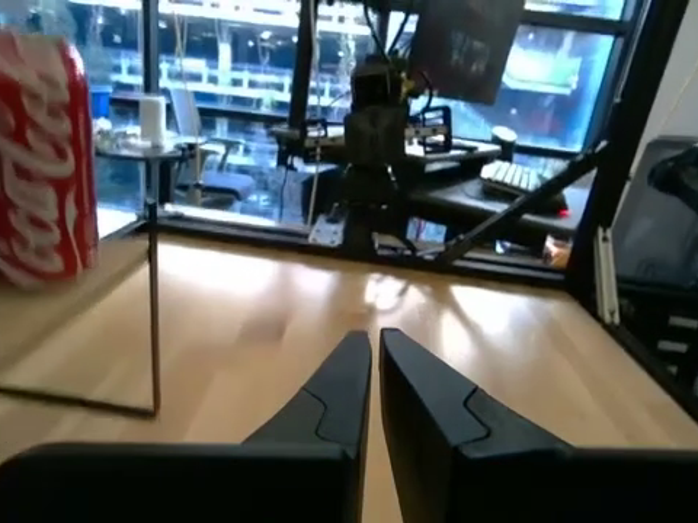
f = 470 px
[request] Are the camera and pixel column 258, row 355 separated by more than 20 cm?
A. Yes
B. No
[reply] A
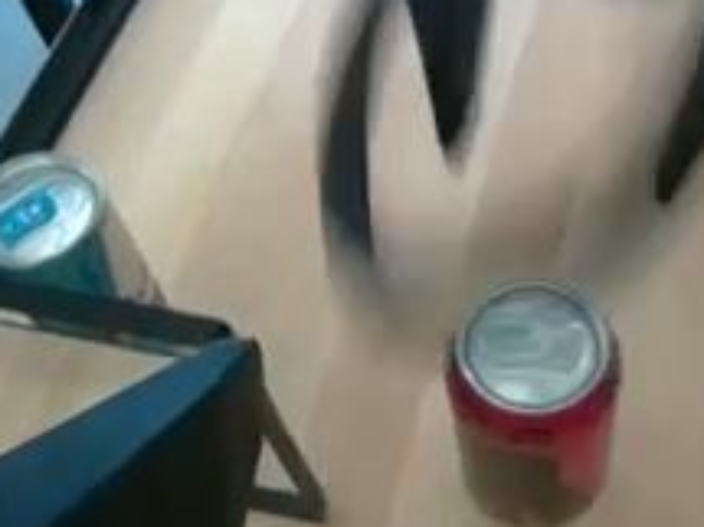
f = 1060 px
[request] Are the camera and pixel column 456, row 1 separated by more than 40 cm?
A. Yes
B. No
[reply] B
